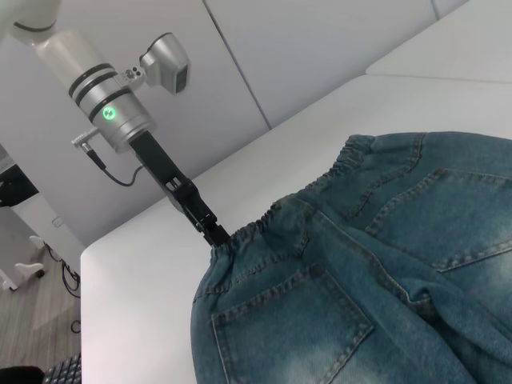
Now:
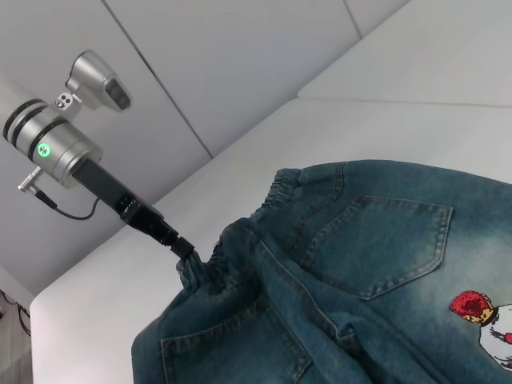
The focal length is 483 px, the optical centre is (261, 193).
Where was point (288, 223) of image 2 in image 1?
[353, 191]
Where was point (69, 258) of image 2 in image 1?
[121, 214]
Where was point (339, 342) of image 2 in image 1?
[411, 306]
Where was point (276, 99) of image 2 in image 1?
[343, 76]
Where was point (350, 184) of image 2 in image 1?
[426, 156]
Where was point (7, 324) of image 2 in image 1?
[48, 282]
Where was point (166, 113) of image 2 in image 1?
[230, 78]
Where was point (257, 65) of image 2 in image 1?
[328, 37]
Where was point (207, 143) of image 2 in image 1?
[268, 114]
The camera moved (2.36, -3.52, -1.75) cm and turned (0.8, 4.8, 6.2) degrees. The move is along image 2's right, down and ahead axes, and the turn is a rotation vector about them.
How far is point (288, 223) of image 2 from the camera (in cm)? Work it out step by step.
Same point in image 1: (353, 191)
Lens distortion: small
Without the rotation = (353, 191) rotated by (-0.8, -4.8, -6.2) degrees = (311, 190)
Parallax in y = 190 - 223 = -33 px
Pixels from centre = 190 - 193 = -3 px
Depth = (focal length * move down - pixels from centre * move ahead) / parallax = (483 * (-3.52) - (-3) * (-1.75)) / (-33) = (-1700.16 - 5.25) / (-33) = -1705.41 / (-33) = 51.7 cm
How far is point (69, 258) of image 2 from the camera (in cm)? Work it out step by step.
Same point in image 1: (121, 214)
Lens distortion: small
Without the rotation = (121, 214) rotated by (-0.8, -4.8, -6.2) degrees = (79, 239)
Parallax in y = 239 - 258 = -19 px
Pixels from centre = 239 - 193 = 46 px
Depth = (focal length * move down - pixels from centre * move ahead) / parallax = (483 * (-3.52) - 46 * (-1.75)) / (-19) = (-1700.16 - (-80.5)) / (-19) = -1619.66 / (-19) = 85.2 cm
